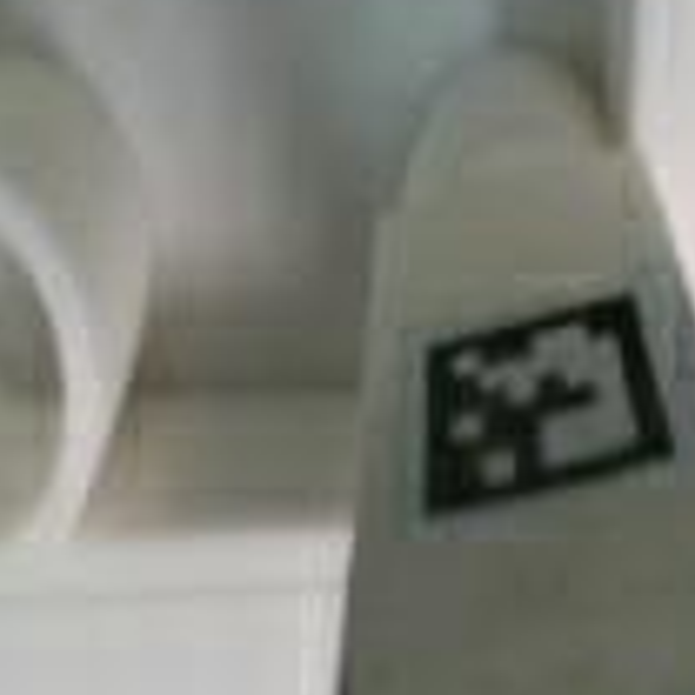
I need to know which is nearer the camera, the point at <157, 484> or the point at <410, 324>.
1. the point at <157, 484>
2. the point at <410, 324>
2. the point at <410, 324>
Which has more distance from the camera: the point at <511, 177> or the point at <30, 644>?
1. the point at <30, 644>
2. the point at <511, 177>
1. the point at <30, 644>
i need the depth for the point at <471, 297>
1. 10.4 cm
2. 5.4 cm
1. 10.4 cm
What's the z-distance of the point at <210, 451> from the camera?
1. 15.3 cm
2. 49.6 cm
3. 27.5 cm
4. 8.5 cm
1. 15.3 cm
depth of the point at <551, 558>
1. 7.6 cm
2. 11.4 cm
1. 7.6 cm
